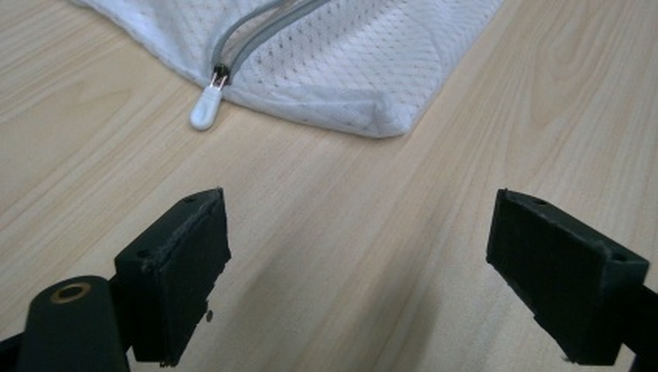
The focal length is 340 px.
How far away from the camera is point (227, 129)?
15.0 cm

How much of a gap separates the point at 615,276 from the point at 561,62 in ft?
0.540

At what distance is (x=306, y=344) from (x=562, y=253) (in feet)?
0.261

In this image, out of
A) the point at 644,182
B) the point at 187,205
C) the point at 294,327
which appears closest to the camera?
the point at 187,205

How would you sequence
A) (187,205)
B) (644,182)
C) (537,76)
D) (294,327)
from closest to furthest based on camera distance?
(187,205) < (294,327) < (644,182) < (537,76)

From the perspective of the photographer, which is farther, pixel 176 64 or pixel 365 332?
pixel 176 64

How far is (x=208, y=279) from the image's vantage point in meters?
0.081

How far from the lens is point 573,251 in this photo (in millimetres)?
69

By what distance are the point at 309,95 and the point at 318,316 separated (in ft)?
0.326

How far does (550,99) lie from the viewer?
169 millimetres

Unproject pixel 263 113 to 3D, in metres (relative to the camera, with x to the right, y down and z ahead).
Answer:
(-0.031, -0.033, 0.156)

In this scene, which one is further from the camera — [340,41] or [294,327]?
[340,41]

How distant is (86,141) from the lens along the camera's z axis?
0.469 feet

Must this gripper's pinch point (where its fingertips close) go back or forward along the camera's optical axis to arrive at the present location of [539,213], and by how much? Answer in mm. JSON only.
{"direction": "back", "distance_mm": 34}

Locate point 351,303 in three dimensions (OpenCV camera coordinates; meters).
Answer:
(0.008, 0.041, 0.118)

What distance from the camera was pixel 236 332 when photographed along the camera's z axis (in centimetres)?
11.2

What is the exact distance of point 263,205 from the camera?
0.134 meters

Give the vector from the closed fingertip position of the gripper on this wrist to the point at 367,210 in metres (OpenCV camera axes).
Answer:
(0.006, 0.002, 0.022)

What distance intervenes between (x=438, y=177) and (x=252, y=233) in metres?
0.081

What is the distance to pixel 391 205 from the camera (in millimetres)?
137

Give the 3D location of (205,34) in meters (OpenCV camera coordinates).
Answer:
(-0.066, -0.081, 0.178)

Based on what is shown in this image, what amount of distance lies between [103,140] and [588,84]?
23.9 centimetres

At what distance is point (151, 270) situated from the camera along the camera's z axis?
0.060 metres

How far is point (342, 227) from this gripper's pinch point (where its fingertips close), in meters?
0.020

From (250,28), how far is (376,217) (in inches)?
4.71

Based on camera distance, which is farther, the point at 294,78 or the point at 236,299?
the point at 294,78

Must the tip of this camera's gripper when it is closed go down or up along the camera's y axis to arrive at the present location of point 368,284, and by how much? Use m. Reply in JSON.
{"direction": "down", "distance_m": 0.028}
